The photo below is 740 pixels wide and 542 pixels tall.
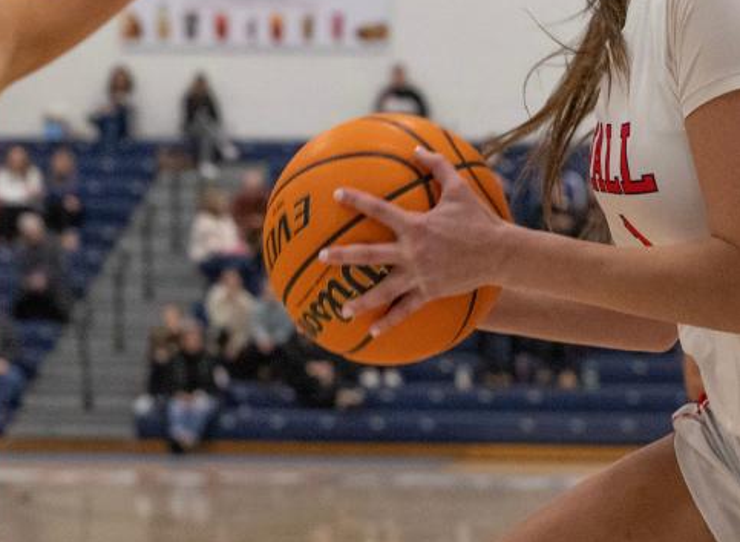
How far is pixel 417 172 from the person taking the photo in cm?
260

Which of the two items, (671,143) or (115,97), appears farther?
(115,97)

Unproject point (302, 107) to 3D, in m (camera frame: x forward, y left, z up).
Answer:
(19.26, 0.72, 1.74)

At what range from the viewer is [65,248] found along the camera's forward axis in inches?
648

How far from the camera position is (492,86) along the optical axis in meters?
18.9

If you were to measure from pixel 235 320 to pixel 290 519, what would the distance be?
4.40m

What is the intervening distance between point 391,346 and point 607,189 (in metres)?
0.41

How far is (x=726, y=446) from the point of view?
9.31ft

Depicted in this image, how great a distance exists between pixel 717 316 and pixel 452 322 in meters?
0.41

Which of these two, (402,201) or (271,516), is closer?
(402,201)

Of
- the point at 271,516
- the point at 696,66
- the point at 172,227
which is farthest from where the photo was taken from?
the point at 172,227

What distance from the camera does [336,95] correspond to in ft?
62.8

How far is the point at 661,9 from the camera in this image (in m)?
2.63

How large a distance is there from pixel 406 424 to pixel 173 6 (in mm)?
6985

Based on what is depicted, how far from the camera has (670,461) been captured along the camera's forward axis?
2941mm

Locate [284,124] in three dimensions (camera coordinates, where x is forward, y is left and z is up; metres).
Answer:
(19.26, 0.91, 1.56)

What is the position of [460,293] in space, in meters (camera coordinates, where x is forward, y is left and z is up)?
(2.47, -0.12, -0.03)

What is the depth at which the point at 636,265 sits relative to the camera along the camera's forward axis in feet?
7.90

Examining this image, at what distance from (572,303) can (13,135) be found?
1698 centimetres

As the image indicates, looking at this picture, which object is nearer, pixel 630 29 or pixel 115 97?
pixel 630 29

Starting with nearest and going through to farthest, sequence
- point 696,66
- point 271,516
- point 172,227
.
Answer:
point 696,66
point 271,516
point 172,227

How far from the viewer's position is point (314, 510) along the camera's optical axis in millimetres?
10762

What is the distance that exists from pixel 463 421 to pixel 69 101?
737 cm
